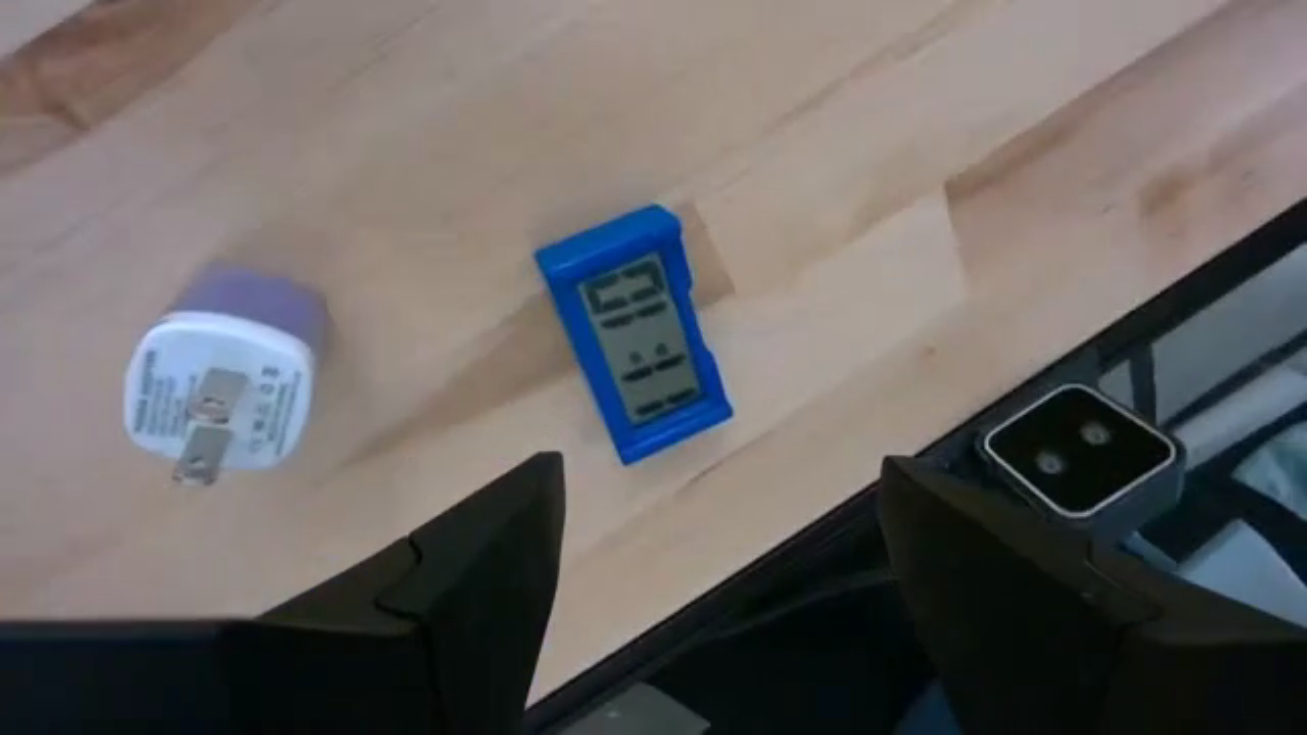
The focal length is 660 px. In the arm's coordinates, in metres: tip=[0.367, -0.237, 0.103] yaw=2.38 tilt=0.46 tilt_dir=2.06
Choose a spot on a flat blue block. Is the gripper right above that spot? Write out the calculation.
Flat blue block: pixel (636, 358)
Where the gripper would land: (586, 337)
Error right in the picture ≈ 0.013 m
Error up in the picture ≈ -0.007 m
Picture right, in the arm's axes = (cos(yaw), sin(yaw)) = (cos(2.38), sin(2.38)) = (-0.724, 0.690)
Picture up, in the arm's axes = (-sin(yaw), cos(yaw)) = (-0.690, -0.724)
Move = error right × picture right + error up × picture up = 0.013 × (-0.724, 0.690) + (-0.007) × (-0.690, -0.724) = (-0.005, 0.014) m
Target = tip + move = (0.367, -0.237) + (-0.005, 0.014) = (0.362, -0.223) m
Length of the move = √((-0.005)² + 0.014²) = 0.015 m
Lined up (within 0.02 m)? 0.015 < 0.02, so yes
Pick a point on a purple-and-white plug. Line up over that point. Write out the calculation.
Purple-and-white plug: pixel (221, 378)
Where the gripper would land: (586, 337)
Error right in the picture ≈ -0.074 m
Error up in the picture ≈ 0.012 m (as if seen from straight overhead; perspective puts the point's pixel below the landing spot)
Picture right, in the arm's axes = (cos(yaw), sin(yaw)) = (cos(2.38), sin(2.38)) = (-0.724, 0.690)
Picture up, in the arm's axes = (-sin(yaw), cos(yaw)) = (-0.690, -0.724)
Move = error right × picture right + error up × picture up = -0.074 × (-0.724, 0.690) + 0.012 × (-0.690, -0.724) = (0.045, -0.060) m
Target = tip + move = (0.367, -0.237) + (0.045, -0.060) = (0.412, -0.297) m
Length of the move = √(0.045² + (-0.060)²) = 0.075 m
Already lined up (within 0.02 m)? 0.075 ≥ 0.02, so no
